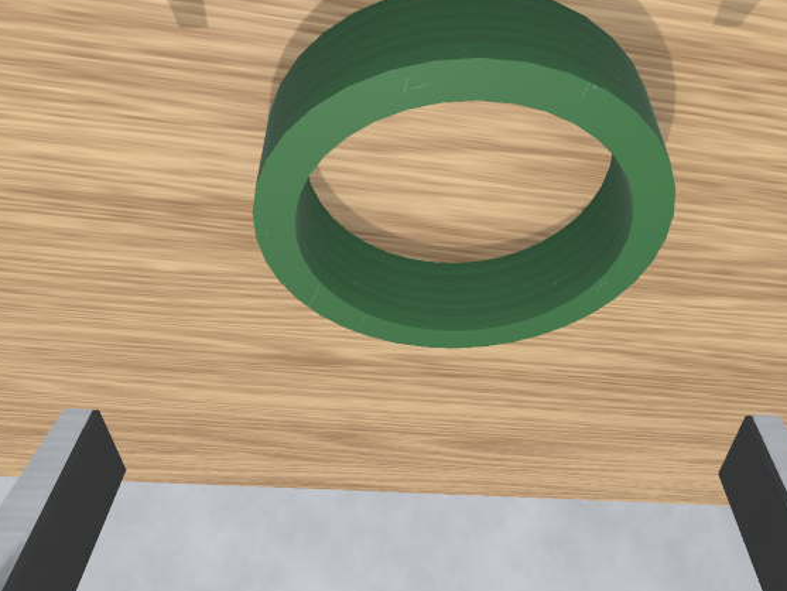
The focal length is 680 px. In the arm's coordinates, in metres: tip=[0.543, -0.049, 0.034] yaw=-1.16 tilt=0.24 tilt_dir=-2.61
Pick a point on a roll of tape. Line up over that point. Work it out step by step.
Roll of tape: at (462, 64)
Spot straight below the gripper: (419, 113)
Error right in the image: about 0.007 m
Error up in the image: about 0.030 m
Image right, in the arm's axes = (cos(yaw), sin(yaw)) = (cos(-1.16), sin(-1.16)) = (0.399, -0.917)
Image up, in the arm's axes = (-sin(yaw), cos(yaw)) = (0.917, 0.399)
Move = error right * image right + error up * image up = 0.007 * (0.399, -0.917) + 0.030 * (0.917, 0.399) = (0.030, 0.006) m
Goal = tip + move = (0.543, -0.049) + (0.030, 0.006) = (0.573, -0.043) m
Length of the move = sqrt(0.030^2 + 0.006^2) = 0.031 m
Lined up before moving (within 0.02 m)? 0.031 >= 0.02, so no
